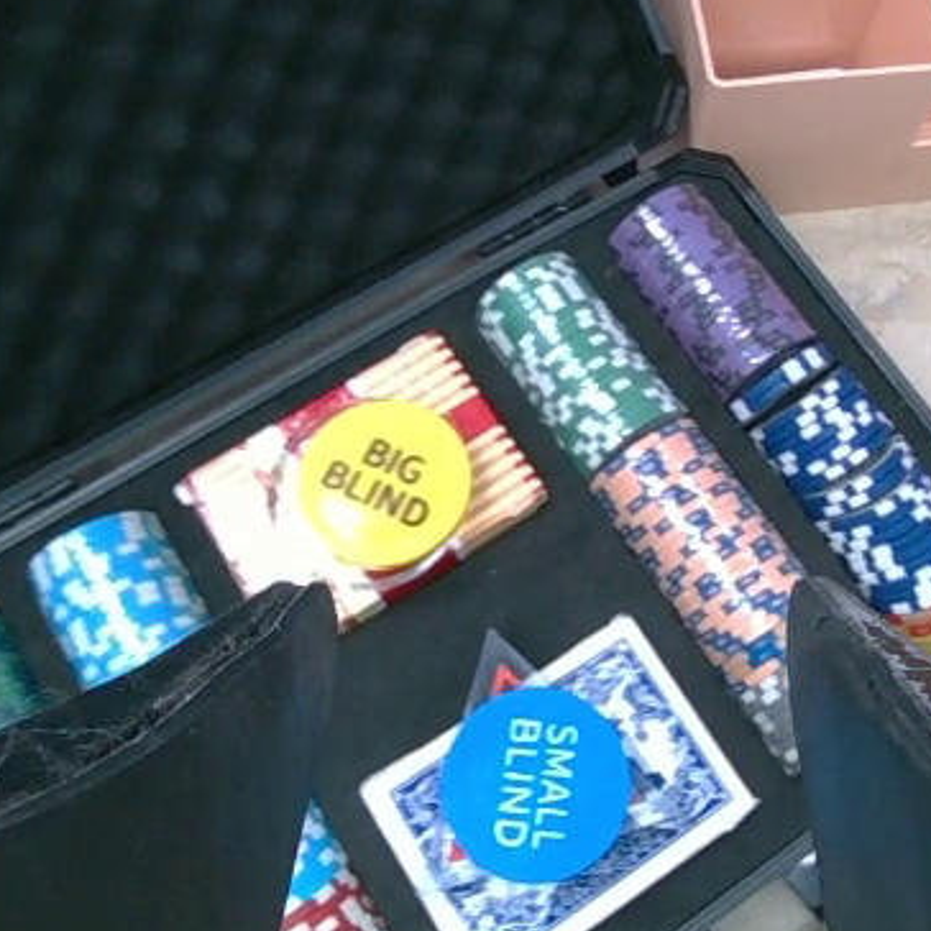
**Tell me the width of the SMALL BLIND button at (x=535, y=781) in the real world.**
2.0 inches

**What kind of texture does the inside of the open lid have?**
Bumpy, egg-crate-like foam

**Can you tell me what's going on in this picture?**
An open black poker case holds rows of colourful chips, two decks of cards and two blind buttons, with dark gripper fingers reaching in from the bottom.

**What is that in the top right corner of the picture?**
A pink open-topped container

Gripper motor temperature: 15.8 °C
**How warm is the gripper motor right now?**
The gripper motor is at 15.8 °C.

